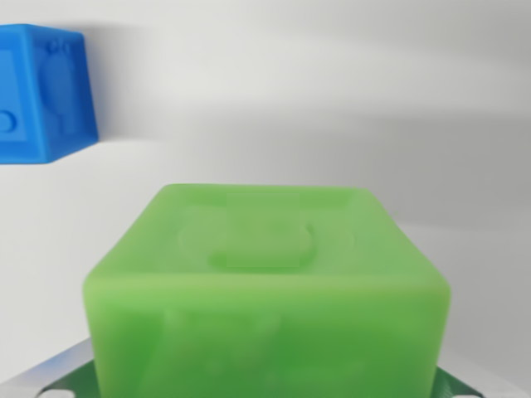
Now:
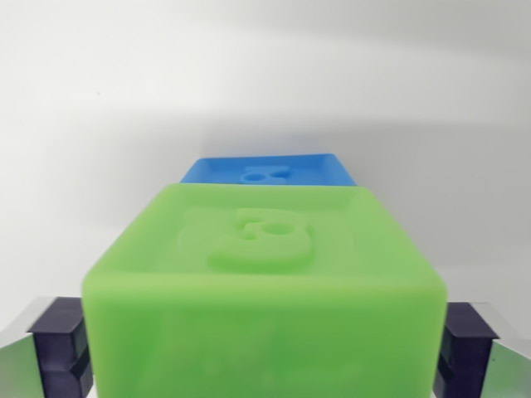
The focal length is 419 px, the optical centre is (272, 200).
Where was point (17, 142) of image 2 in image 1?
out of view
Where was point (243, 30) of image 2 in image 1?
out of view
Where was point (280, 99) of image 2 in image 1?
out of view
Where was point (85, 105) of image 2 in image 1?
out of view
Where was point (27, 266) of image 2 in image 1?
out of view
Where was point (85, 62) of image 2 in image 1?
out of view
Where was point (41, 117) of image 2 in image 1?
out of view
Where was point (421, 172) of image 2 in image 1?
[153, 51]
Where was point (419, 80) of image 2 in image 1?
out of view
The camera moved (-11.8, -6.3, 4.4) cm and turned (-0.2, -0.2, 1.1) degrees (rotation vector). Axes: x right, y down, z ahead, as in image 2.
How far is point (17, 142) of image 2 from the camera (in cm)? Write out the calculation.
In image 1: out of view, so can't triangulate
Depth by eye ≈ 16.3 cm
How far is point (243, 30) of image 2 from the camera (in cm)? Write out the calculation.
In image 1: out of view, so can't triangulate
Depth by eye ≈ 15.1 cm
